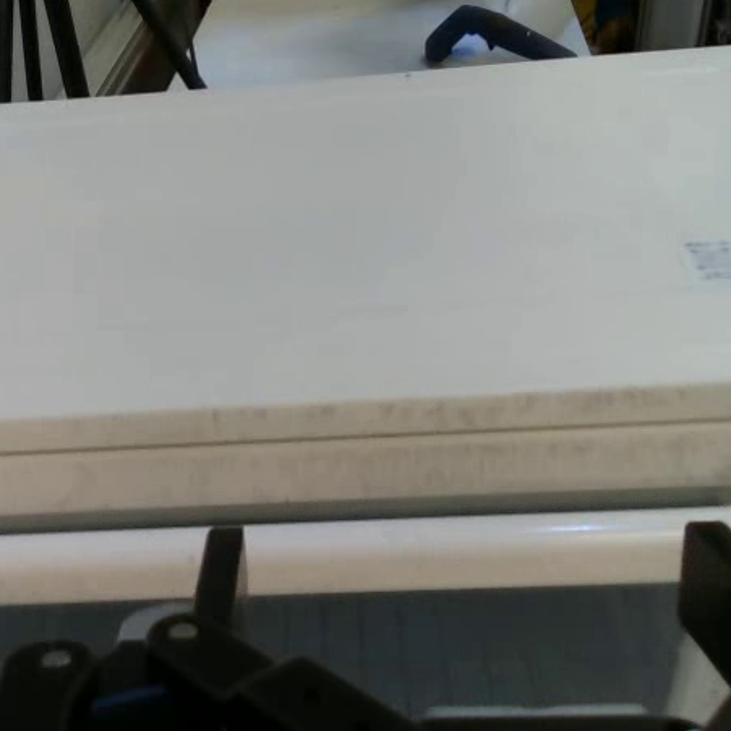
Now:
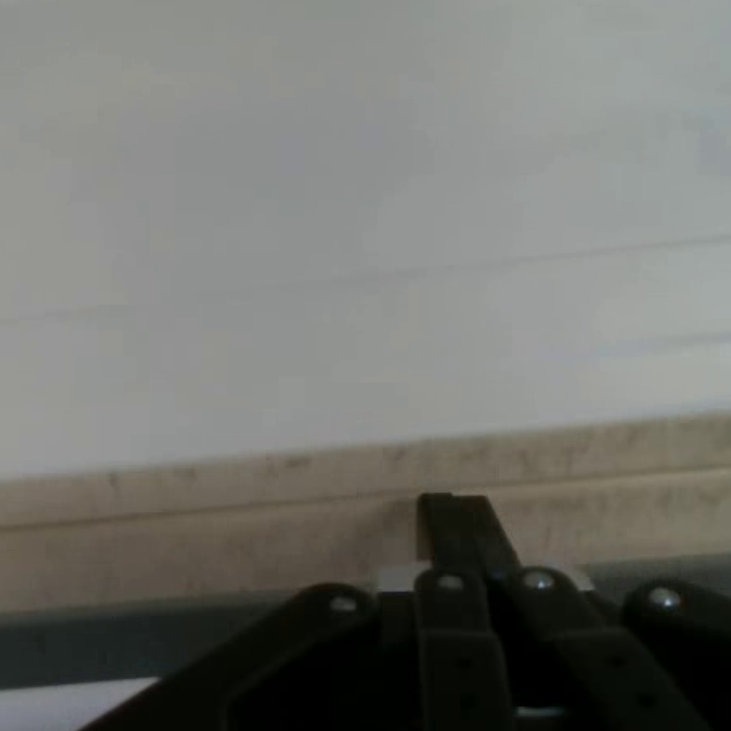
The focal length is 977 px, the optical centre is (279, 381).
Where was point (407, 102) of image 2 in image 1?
[412, 195]
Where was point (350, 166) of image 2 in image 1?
[370, 234]
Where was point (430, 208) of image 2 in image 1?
[421, 262]
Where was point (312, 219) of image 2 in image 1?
[342, 266]
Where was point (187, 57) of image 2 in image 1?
[259, 157]
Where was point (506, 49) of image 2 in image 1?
[483, 162]
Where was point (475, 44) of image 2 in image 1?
[463, 158]
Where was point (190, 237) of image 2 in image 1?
[261, 274]
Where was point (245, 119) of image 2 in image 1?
[299, 201]
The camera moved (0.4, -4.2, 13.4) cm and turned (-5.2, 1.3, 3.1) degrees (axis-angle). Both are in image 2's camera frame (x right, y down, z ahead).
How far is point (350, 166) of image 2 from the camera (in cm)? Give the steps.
Match in image 1: (370, 234)
Lens distortion: small
Corrected for the turn = (370, 234) rotated by (5.2, -1.3, -3.1) degrees = (339, 138)
Shift in y = 138 − 166 = -28 px
Pixels from centre = 138 − 381 = -243 px
Depth = (focal length × move down − pixels from centre × move ahead) / shift = (977 × (-4.2) − (-243) × 13.4) / (-28) = (-4103.4 − (-3256.2)) / (-28) = -847.2 / (-28) = 30.3 cm
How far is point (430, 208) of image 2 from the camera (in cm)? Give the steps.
Match in image 1: (421, 262)
Lens distortion: small
Corrected for the turn = (421, 262) rotated by (5.2, -1.3, -3.1) degrees = (391, 164)
Shift in y = 164 − 208 = -44 px
Pixels from centre = 164 − 381 = -217 px
Depth = (focal length × move down − pixels from centre × move ahead) / shift = (977 × (-4.2) − (-217) × 13.4) / (-44) = (-4103.4 − (-2907.8)) / (-44) = -1195.6 / (-44) = 27.2 cm
